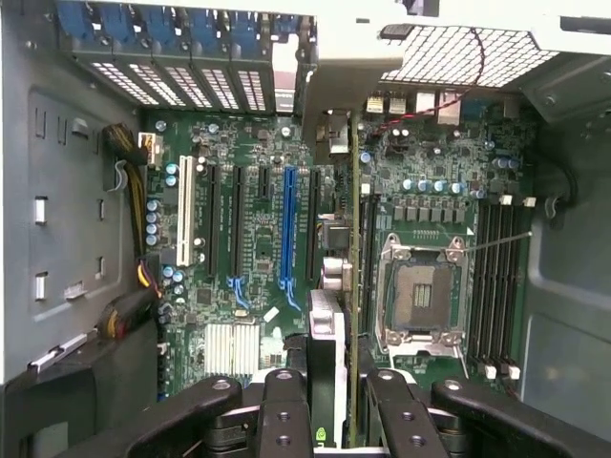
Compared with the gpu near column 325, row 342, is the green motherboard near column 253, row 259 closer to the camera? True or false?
False
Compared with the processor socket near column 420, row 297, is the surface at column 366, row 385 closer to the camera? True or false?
True
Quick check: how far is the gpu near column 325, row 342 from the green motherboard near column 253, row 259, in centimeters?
19.3 cm
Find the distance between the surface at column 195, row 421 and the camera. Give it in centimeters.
8.9 cm
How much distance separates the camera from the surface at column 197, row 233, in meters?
0.304 m
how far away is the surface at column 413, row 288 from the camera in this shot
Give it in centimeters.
31.4 cm
